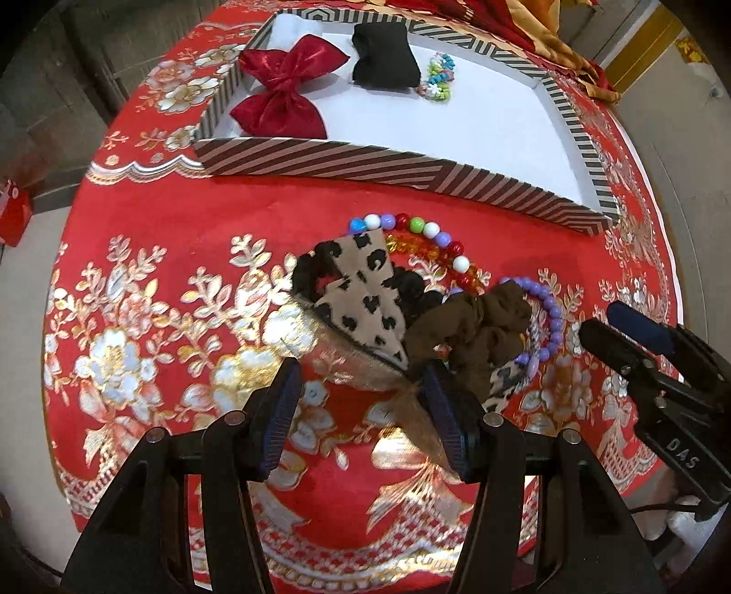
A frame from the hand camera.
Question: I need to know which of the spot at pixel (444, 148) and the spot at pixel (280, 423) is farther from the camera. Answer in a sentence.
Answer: Measured from the camera, the farther of the spot at pixel (444, 148) and the spot at pixel (280, 423) is the spot at pixel (444, 148).

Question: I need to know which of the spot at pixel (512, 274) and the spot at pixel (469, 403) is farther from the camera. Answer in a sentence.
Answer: Measured from the camera, the farther of the spot at pixel (512, 274) and the spot at pixel (469, 403) is the spot at pixel (512, 274).

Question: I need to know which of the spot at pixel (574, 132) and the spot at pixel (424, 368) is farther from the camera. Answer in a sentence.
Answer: Measured from the camera, the farther of the spot at pixel (574, 132) and the spot at pixel (424, 368) is the spot at pixel (574, 132).

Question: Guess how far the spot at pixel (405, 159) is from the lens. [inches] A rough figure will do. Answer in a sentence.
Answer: In camera coordinates, the spot at pixel (405, 159) has a depth of 5 inches.

